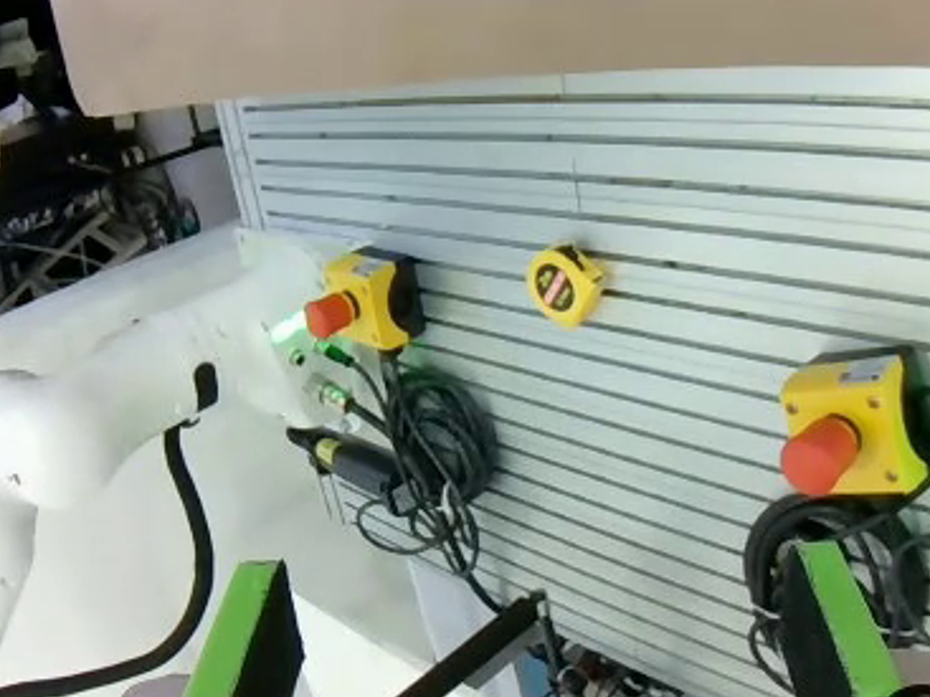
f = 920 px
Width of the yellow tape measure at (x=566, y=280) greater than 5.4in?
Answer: No
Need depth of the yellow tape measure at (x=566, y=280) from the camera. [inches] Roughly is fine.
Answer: 28in
